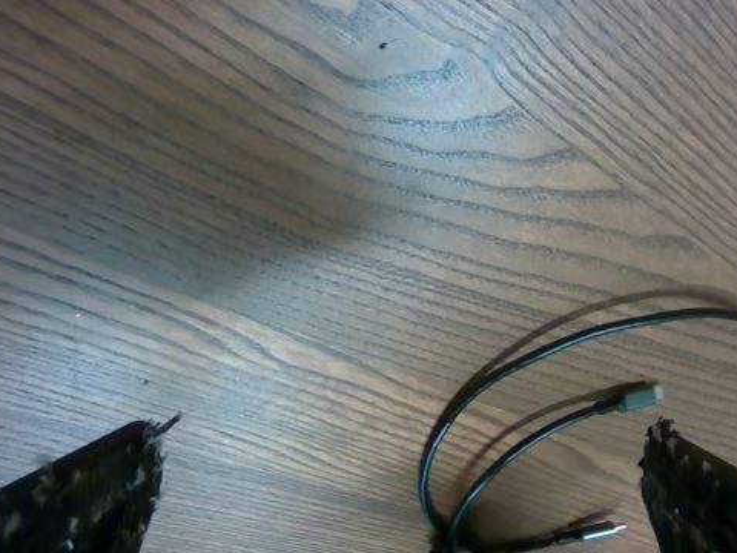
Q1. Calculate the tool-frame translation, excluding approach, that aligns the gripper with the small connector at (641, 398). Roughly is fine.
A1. right by 13 centimeters, down by 11 centimeters

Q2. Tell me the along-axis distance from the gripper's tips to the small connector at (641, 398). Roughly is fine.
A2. 15 centimeters

